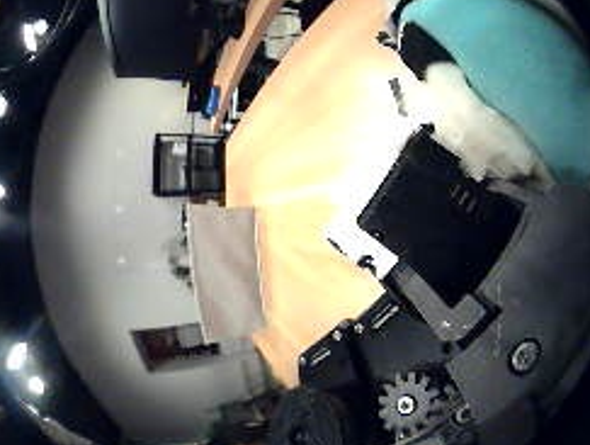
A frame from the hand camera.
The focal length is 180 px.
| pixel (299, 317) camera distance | 0.30 m. |
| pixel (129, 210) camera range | 2.02 m. |
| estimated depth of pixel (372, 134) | 0.15 m. |
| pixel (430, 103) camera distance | 0.10 m. |
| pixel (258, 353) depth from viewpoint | 3.22 m. |
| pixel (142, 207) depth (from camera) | 2.11 m. |
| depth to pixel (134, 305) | 2.06 m. |
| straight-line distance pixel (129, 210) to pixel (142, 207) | 0.19 m. |
